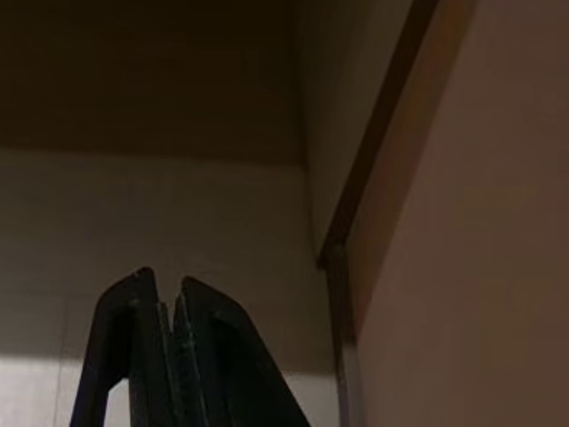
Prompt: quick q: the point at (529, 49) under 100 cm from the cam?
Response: yes

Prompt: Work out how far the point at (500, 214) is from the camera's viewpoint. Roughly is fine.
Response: The point at (500, 214) appears at a camera distance of 57 cm.

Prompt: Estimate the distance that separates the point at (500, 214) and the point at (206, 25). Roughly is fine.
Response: In the real scene, the point at (500, 214) and the point at (206, 25) are separated by 67 cm, point to point.

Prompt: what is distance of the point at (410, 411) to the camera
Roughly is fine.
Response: The camera depth at the point at (410, 411) is 68 cm.

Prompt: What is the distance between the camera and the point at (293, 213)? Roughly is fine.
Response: From the lens, the point at (293, 213) is about 98 cm away.

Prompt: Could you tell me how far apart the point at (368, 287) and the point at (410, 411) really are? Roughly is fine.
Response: distance from the point at (368, 287) to the point at (410, 411) is roughly 16 cm

